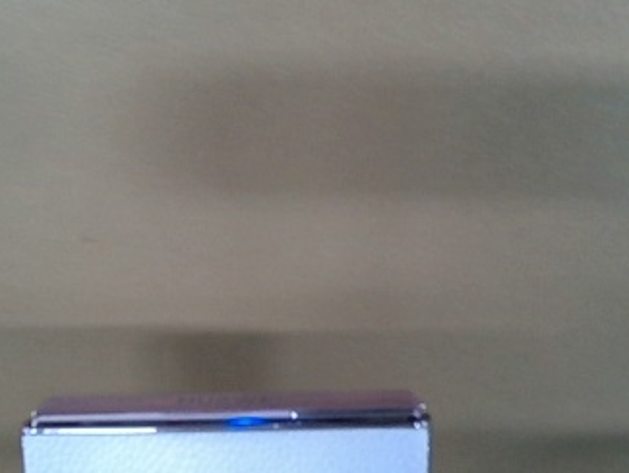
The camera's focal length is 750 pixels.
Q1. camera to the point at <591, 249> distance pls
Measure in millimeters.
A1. It's about 196 mm away.

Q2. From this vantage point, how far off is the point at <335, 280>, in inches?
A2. The point at <335, 280> sits about 7.6 in away.

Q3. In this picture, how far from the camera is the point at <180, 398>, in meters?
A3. 0.147 m or so.

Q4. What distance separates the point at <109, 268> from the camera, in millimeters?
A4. Roughly 188 mm from the viewpoint.

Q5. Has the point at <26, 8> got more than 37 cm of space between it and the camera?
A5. no

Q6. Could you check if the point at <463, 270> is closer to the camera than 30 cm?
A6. yes

